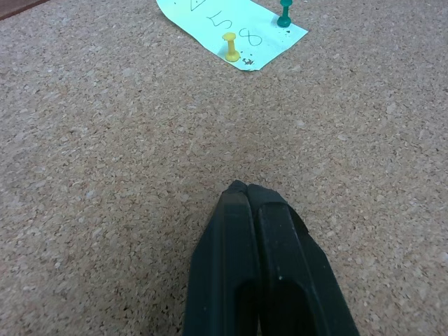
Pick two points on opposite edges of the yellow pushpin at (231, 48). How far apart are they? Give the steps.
Real size ≈ 1.4 cm
Endpoints: (229, 32), (233, 61)
Apparent size = √((233 − 229)² + (61 − 32)²) = 29 px
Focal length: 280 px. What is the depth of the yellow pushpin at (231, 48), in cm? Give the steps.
Distance = focal length × real size / apparent size = 280 × 1.4 / 29 = 13.5 cm
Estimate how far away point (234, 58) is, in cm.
14.2
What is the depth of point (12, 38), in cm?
14.4
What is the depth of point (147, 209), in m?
0.101
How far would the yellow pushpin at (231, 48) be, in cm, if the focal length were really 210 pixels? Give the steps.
Distance = focal length × real size / apparent size = 210 × 1.4 / 29 = 10.1 cm
